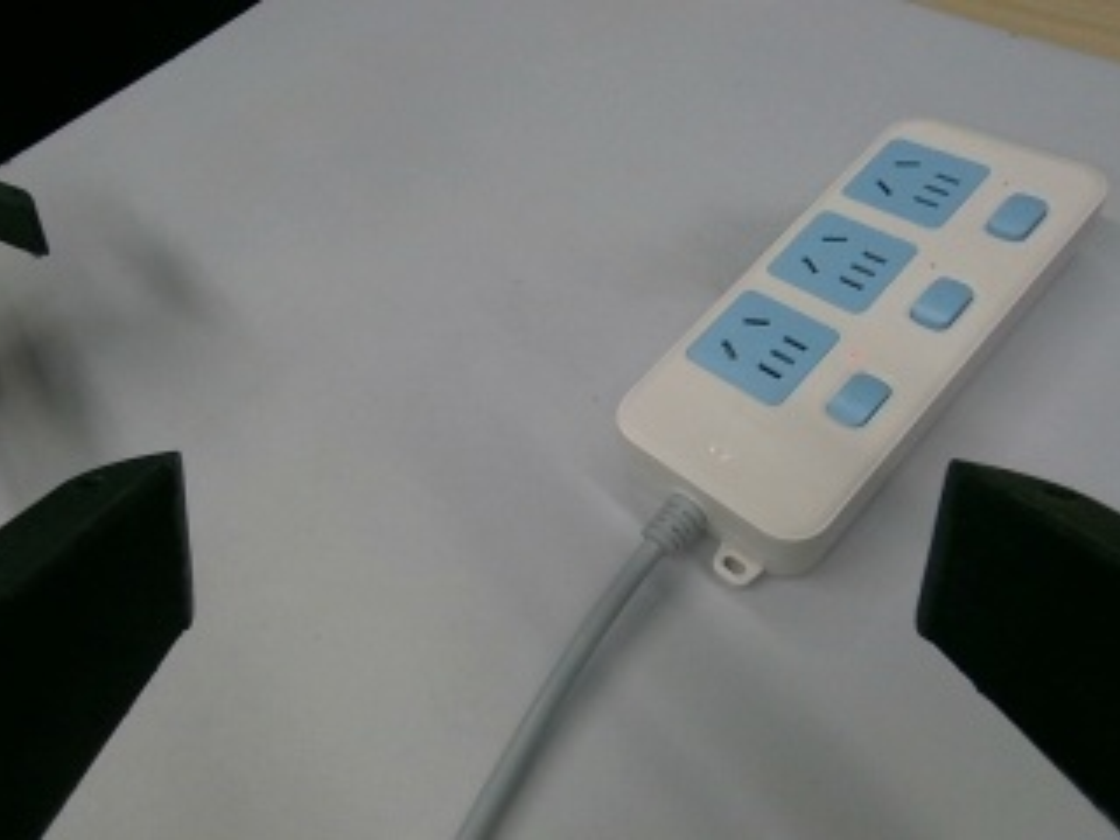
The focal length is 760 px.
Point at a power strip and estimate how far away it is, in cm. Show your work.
Position in the image: (782, 407)
Edge pixels: (775, 246), (944, 409)
Apparent size = sqrt((944 - 775)**2 + (409 - 246)**2) = 235 px
True size ~ 7.3 cm
Distance from the camera = focal length * true size / apparent size = 760 * 7.3 / 235 = 23.6 cm
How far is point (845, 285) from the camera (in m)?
0.238
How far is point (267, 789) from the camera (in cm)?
23.1
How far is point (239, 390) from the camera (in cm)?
32.4
